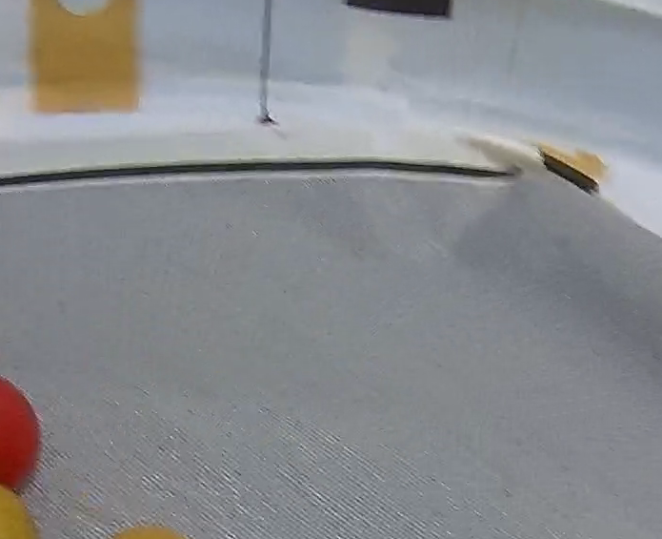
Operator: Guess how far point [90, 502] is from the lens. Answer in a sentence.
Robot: The camera is 0.159 meters from point [90, 502].
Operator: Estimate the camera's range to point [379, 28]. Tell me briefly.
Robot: Approximately 0.374 meters.
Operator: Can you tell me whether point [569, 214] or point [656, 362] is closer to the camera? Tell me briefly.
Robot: Closer: point [656, 362]
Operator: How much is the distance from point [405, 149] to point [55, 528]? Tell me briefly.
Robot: About 0.207 meters, straight-line.
